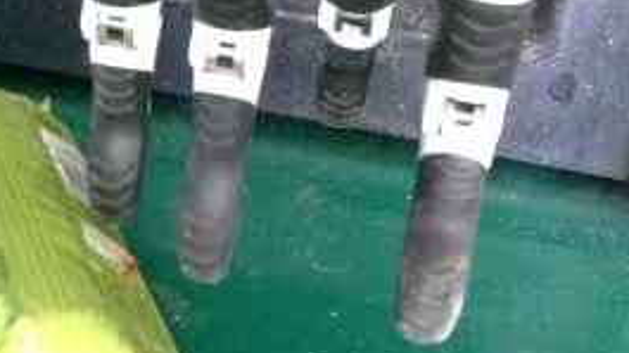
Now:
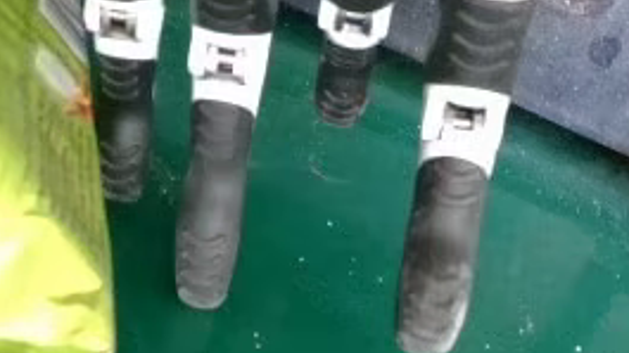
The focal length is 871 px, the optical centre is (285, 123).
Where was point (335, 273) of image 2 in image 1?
out of view
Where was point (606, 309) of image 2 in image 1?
[609, 332]
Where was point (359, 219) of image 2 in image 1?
[363, 303]
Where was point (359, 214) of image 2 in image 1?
[362, 299]
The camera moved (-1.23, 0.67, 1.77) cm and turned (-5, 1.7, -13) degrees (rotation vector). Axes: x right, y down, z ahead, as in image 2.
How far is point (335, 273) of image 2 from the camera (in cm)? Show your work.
In image 1: out of view, so can't triangulate
Depth by eye ≈ 17.7 cm
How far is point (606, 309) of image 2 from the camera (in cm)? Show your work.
In image 1: (609, 332)
Lens distortion: too large to triangulate
Depth by eye ≈ 19.3 cm
